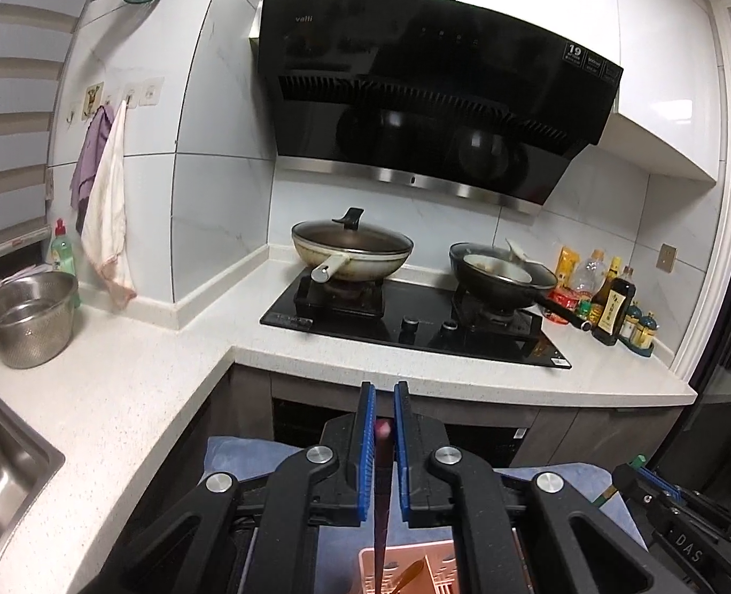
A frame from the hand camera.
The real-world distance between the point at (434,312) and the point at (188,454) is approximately 70 cm.
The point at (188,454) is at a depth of 44 cm.
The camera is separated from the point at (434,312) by 90 cm.
